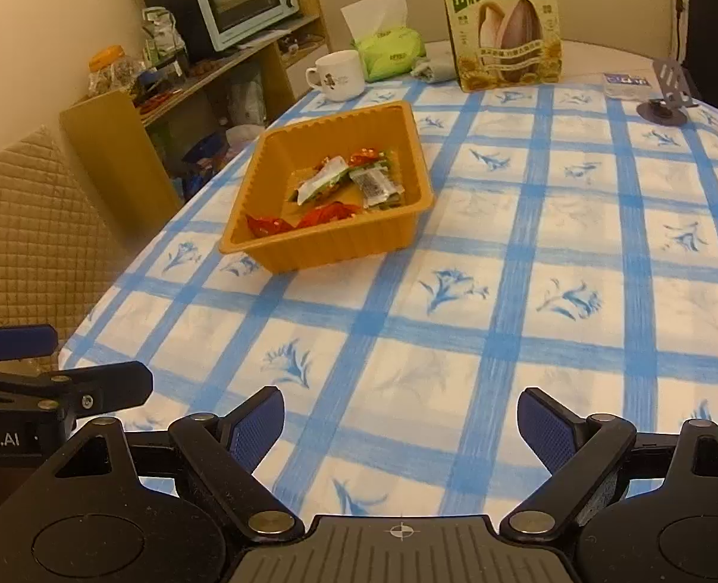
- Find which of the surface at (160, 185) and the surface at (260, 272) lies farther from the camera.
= surface at (160, 185)
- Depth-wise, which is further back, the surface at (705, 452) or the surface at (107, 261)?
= surface at (107, 261)
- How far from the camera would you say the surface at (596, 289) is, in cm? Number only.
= 35.9
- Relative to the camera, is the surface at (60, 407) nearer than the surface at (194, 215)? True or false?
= True
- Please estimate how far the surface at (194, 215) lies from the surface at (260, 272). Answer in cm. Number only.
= 21.3
